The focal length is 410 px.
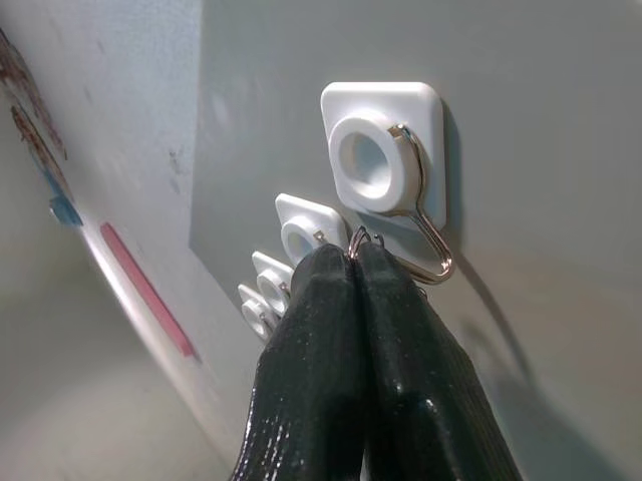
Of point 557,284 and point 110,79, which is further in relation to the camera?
point 110,79

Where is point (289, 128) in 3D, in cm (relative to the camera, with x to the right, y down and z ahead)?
(-1.2, -4.1, 15.6)

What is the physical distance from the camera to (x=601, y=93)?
7.2cm

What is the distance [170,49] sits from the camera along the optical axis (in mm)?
212

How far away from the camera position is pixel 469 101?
9.3cm

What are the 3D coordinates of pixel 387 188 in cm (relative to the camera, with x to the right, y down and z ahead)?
(1.9, -1.3, 11.3)

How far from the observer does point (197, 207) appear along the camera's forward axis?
30.5cm

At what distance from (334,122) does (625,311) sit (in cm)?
8.6

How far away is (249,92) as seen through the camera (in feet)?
0.552

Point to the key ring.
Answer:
(363, 237)

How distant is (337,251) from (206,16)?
0.435 ft

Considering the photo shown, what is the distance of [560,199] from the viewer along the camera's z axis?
0.286 ft

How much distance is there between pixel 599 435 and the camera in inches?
4.38

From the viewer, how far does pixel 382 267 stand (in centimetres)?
8.0

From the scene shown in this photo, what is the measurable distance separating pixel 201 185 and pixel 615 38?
9.69 inches

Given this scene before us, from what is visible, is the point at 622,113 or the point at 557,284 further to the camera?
the point at 557,284

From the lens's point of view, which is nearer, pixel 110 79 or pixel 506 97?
pixel 506 97

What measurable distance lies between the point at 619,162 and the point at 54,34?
471mm
